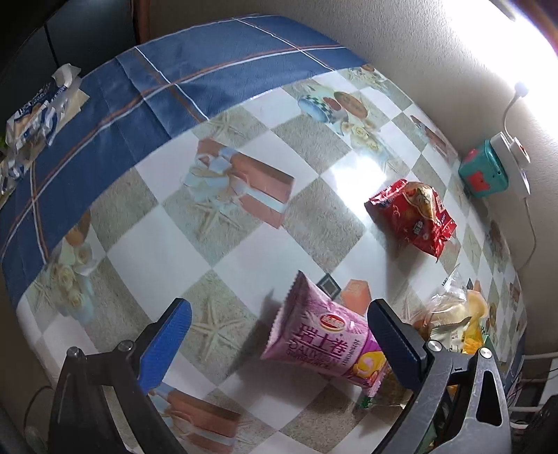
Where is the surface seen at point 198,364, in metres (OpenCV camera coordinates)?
(-0.058, 0.090, 0.129)

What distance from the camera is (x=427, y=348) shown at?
6.1 centimetres

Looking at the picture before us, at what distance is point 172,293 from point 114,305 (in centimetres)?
5.2

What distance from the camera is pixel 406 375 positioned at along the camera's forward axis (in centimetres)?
6.2

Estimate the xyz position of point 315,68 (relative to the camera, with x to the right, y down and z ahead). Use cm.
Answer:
(5.6, -25.9, 24.3)

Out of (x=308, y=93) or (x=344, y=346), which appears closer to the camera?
(x=344, y=346)

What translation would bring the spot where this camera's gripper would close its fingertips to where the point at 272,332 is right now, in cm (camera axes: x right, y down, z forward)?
(-0.3, 2.5, 0.0)

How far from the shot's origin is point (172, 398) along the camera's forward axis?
115 millimetres

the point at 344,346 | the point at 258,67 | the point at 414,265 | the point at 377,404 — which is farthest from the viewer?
the point at 258,67

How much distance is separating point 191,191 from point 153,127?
8.9cm

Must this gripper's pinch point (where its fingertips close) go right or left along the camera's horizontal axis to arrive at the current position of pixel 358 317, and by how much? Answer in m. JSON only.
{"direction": "right", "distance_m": 0.056}

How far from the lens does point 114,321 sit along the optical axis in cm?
12.0

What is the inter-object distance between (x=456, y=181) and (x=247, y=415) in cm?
42.7

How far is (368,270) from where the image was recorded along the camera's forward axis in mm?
178

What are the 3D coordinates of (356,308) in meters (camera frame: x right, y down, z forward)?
(0.067, 0.058, 0.167)

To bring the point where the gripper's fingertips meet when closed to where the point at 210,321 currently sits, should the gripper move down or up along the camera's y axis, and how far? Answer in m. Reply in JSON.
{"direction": "down", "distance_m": 0.023}

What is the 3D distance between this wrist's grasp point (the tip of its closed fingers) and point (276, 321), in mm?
20

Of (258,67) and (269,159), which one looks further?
(258,67)

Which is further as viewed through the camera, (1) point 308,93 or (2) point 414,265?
(1) point 308,93

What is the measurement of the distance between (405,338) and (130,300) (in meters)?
0.173

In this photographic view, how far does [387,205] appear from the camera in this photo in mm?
183

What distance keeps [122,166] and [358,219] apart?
22.5 centimetres

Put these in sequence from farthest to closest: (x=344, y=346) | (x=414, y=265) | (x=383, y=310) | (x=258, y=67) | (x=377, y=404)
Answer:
(x=258, y=67)
(x=414, y=265)
(x=377, y=404)
(x=344, y=346)
(x=383, y=310)

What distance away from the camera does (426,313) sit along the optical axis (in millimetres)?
181

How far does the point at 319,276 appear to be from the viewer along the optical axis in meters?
0.166

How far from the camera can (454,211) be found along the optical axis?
0.237m

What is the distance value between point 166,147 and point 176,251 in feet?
0.321
